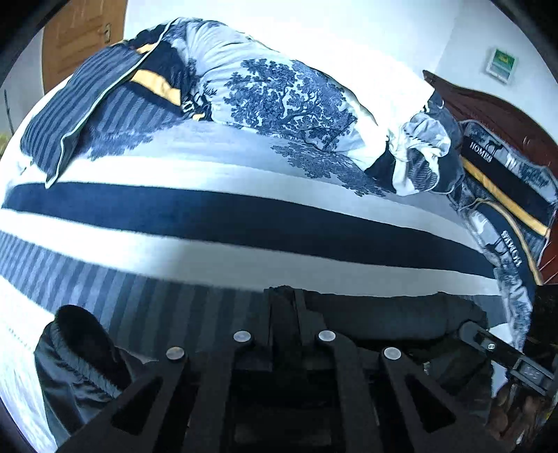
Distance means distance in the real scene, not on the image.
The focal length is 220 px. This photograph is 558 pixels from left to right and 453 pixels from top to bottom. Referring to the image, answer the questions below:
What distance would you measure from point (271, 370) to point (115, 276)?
0.829 feet

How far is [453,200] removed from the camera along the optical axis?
0.56m

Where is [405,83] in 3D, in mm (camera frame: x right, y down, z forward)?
(407, -509, 466)

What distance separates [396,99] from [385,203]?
13.80 inches

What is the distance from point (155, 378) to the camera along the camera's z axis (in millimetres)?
57

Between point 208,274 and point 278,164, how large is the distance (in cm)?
27.0

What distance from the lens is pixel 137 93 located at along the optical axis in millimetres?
336

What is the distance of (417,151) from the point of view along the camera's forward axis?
1.472 ft

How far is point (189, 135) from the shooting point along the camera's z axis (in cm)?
42.4

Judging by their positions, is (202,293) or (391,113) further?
(391,113)

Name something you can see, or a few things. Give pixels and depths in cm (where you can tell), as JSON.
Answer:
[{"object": "wooden headboard", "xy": [488, 104]}, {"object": "rumpled blue-and-white duvet", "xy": [289, 93], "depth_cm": 40.4}, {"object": "striped bedspread", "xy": [244, 215], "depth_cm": 31.6}, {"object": "large black padded jacket", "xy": [383, 316]}, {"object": "cuffed sleeve", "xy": [80, 341]}]

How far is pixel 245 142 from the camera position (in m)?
0.44

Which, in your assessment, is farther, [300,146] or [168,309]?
[300,146]

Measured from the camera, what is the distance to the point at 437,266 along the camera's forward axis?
0.36 m

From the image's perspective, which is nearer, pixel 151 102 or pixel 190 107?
pixel 151 102

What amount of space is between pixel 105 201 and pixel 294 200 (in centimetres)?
33.6

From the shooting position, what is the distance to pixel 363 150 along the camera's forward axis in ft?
1.51

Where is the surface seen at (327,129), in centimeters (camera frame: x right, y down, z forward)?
(11.0, -25.9, 44.6)
